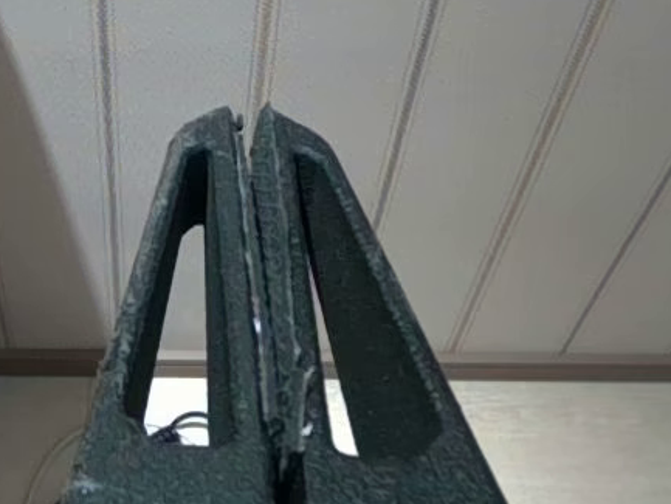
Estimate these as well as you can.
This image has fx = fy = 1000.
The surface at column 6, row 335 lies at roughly 1.130 metres from the camera.
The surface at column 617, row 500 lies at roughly 1.134 metres from the camera.
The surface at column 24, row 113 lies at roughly 0.813 metres from the camera.
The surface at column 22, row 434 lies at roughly 1.113 metres from the camera.
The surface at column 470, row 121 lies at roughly 0.818 metres from the camera.
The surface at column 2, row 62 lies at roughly 0.762 metres from the camera.
